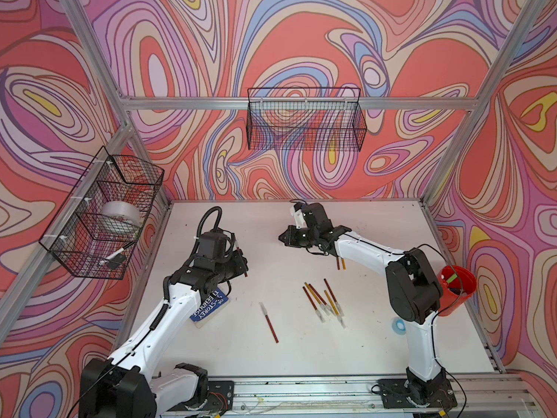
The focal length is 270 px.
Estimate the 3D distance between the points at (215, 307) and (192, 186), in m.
0.572
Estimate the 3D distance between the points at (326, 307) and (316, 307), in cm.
3.3
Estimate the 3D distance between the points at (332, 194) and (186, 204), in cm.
66.6
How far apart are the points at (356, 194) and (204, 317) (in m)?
0.833
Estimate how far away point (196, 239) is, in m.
0.627
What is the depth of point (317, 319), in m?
0.883
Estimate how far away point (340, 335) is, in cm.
86.4
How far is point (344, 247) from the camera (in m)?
0.681
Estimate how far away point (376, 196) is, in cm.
126.3
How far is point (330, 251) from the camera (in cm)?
73.0
